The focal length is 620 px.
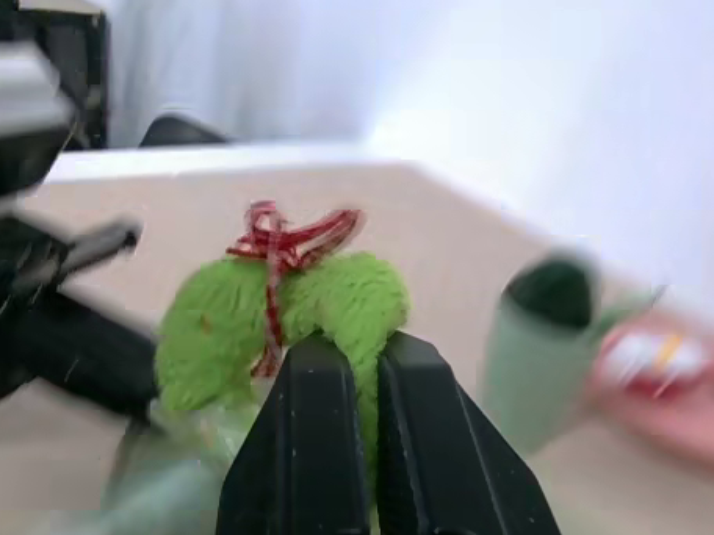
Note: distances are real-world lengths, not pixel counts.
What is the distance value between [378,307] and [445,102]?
84.3 centimetres

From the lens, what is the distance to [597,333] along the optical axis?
0.402m

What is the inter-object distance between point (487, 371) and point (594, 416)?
110mm

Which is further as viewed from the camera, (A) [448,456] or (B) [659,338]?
(B) [659,338]

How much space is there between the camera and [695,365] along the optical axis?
0.525 meters

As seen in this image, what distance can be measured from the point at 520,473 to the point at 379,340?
0.027 metres

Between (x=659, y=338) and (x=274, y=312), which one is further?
(x=659, y=338)

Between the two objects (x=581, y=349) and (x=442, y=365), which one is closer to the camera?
(x=442, y=365)

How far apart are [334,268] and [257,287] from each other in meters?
0.016

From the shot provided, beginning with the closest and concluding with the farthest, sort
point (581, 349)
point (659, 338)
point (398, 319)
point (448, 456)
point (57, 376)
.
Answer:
point (448, 456)
point (398, 319)
point (57, 376)
point (581, 349)
point (659, 338)

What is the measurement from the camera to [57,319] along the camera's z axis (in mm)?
203

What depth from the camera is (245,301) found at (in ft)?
0.369

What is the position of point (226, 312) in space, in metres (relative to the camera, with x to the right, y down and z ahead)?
(-0.025, 0.008, 0.115)

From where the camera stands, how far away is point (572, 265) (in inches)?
15.28

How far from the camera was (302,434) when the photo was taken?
6.6cm

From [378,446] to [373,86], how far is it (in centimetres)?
94.9

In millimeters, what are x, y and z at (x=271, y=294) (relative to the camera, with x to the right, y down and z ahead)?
(-15, 5, 109)

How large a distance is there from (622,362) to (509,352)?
0.162 meters

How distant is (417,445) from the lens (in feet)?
0.223

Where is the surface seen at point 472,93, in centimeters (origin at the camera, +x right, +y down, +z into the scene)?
(15.4, -23.6, 86.3)

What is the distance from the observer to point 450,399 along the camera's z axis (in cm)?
7.5

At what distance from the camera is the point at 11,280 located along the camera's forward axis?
19.2 cm

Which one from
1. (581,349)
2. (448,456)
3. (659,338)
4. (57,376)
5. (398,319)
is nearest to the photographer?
(448,456)
